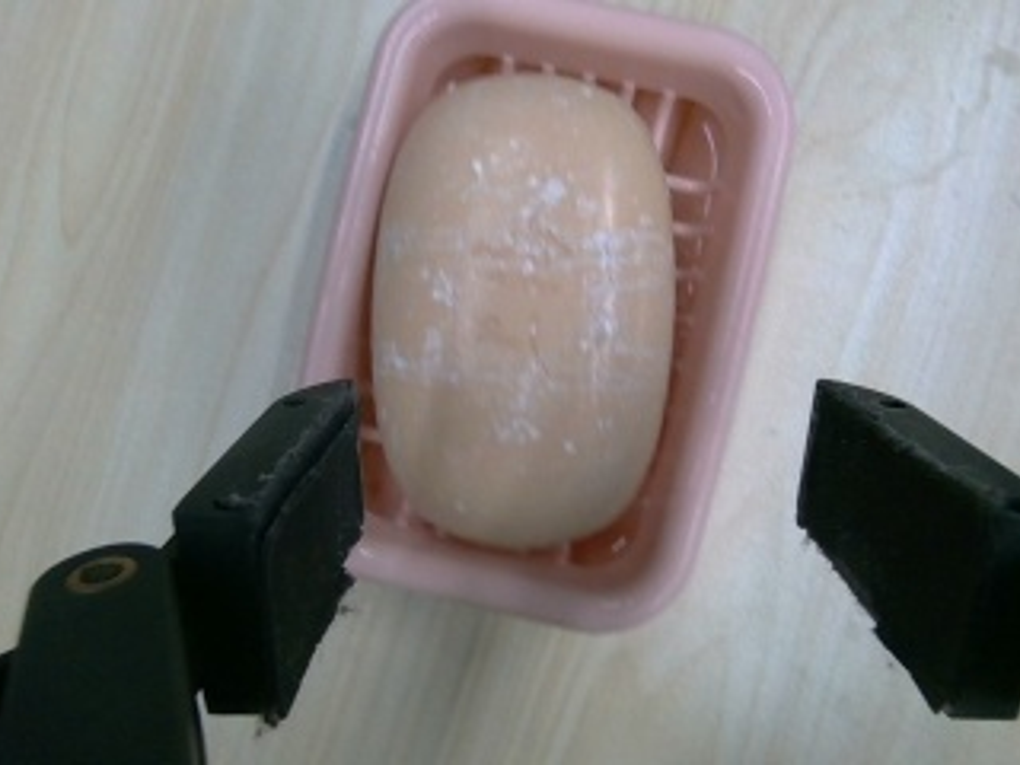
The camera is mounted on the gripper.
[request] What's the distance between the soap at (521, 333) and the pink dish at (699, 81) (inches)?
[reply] Close to 2.5 in.
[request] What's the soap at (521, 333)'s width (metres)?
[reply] It's about 0.055 m across.
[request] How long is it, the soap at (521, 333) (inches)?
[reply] 3.5 in.
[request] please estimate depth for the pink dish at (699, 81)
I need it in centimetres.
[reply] 13.6 cm or so.
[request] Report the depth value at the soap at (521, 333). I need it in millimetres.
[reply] 122 mm.
